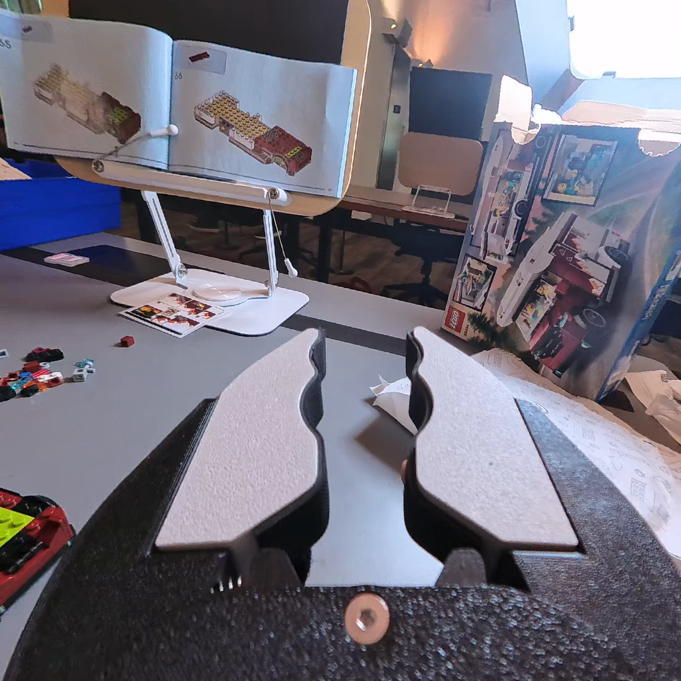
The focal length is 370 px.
the spot at pixel (565, 144) vs the spot at pixel (431, 622), which is further away
Tell me briefly.
Answer: The spot at pixel (565, 144) is the farther one.
Tell me how far into the scene the spot at pixel (16, 481) sits, measured from the camera. Tell me briefly.
Answer: The spot at pixel (16, 481) sits about 25.1 centimetres away.
Can you tell if the spot at pixel (560, 327) is more than 50 centimetres away from the camera? Return a boolean.
Answer: false
